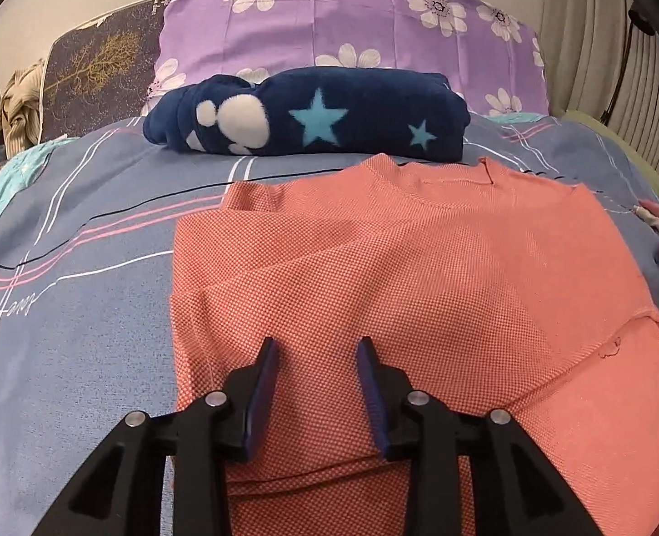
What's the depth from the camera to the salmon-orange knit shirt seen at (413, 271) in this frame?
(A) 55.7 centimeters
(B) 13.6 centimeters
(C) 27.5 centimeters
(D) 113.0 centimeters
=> B
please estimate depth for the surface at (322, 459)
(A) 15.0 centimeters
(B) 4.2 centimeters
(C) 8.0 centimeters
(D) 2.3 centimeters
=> C
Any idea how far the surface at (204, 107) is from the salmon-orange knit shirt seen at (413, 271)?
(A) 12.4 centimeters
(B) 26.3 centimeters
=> B
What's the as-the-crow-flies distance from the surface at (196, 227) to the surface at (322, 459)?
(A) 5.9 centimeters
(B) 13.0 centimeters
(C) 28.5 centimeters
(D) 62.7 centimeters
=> B
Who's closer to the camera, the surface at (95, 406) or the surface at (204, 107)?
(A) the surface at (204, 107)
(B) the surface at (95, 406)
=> B
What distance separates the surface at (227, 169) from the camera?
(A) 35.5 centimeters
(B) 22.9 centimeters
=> B
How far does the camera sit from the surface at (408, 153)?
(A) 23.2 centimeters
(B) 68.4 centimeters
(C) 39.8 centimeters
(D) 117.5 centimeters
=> A
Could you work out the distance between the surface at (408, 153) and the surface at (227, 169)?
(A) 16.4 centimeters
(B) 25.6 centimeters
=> A
